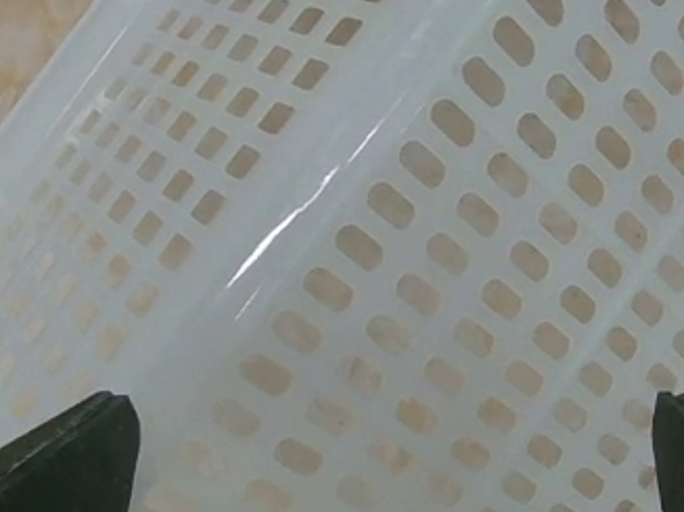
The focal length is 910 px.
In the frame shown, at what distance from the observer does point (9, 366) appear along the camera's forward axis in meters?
0.216

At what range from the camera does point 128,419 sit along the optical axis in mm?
146

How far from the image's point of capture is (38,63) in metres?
0.488

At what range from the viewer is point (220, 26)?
23.4 cm

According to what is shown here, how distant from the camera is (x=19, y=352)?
217mm

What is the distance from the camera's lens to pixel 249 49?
229mm
